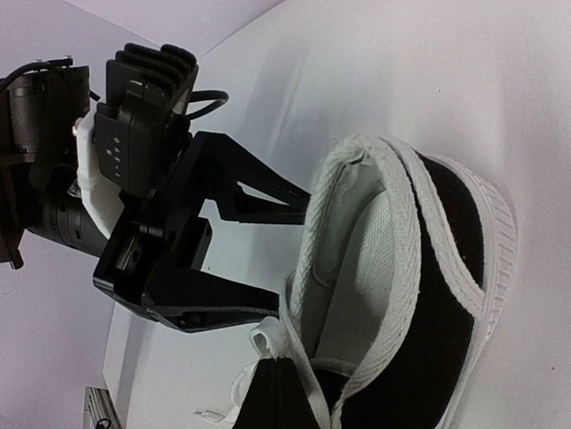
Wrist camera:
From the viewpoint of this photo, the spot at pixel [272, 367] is 0.084 m away.
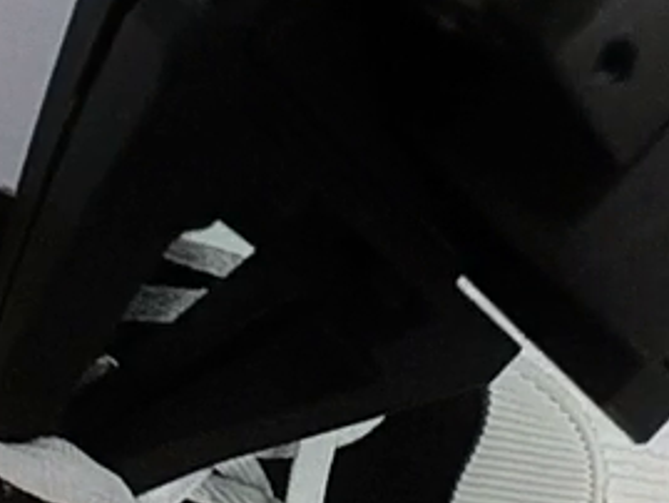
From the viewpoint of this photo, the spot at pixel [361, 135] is 0.083 m away.
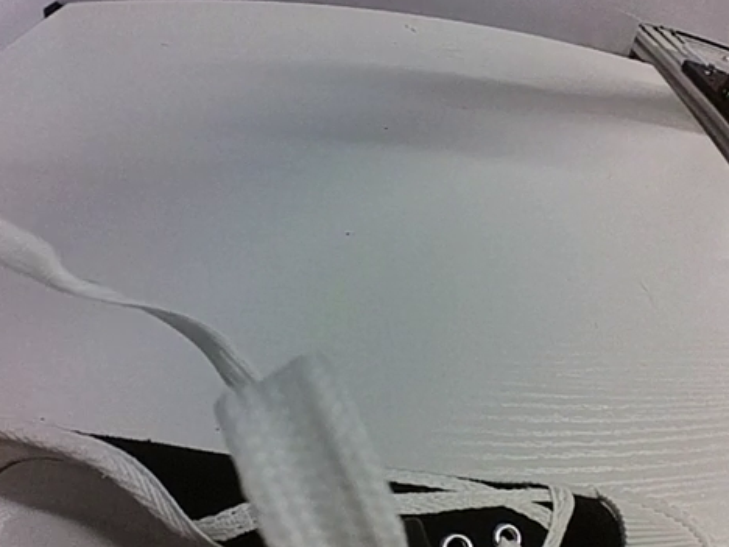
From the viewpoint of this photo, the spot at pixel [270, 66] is 0.403 m away.
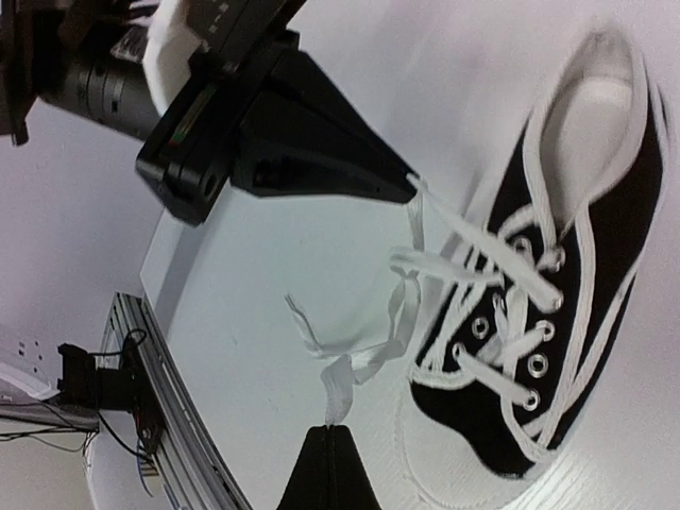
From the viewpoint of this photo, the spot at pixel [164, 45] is 0.115 m away.
